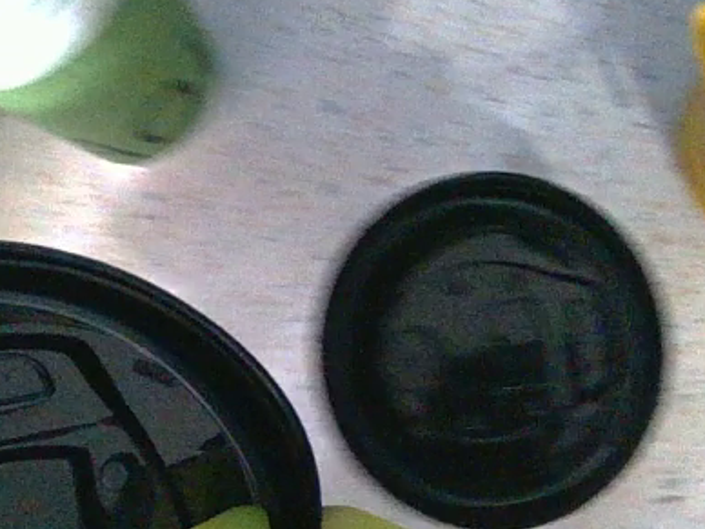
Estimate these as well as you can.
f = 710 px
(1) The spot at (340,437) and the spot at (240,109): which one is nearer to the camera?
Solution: spot at (340,437)
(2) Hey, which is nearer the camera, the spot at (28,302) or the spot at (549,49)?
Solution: spot at (28,302)
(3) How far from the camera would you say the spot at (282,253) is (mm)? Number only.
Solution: 263
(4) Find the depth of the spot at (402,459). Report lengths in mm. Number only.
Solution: 204
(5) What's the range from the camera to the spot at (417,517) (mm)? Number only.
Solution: 229
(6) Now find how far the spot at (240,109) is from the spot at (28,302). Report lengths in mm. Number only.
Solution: 205
